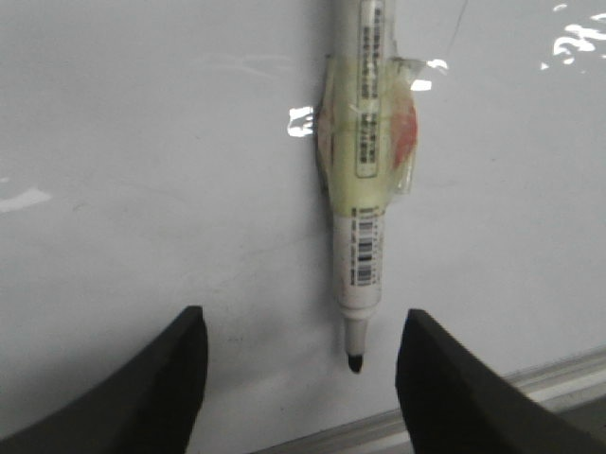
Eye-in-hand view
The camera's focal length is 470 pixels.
The real-world distance between the surface at x=497, y=37 and the marker at pixel x=365, y=181 is approximately 6.7 cm.
The depth of the surface at x=452, y=439 is 8.0 cm.
The camera's distance to the whiteboard at pixel x=143, y=189 comes out to 14.5 cm.
Checking the marker at pixel x=365, y=181 against the surface at x=592, y=145, the one with less depth is the marker at pixel x=365, y=181.
The estimated depth of the surface at x=263, y=304 from the camera is 16.0 cm.
Relative to the camera, the surface at x=514, y=292 sits at a depth of 17.2 cm.
For the surface at x=473, y=404 versus the surface at x=373, y=237, the deeper object is the surface at x=373, y=237.
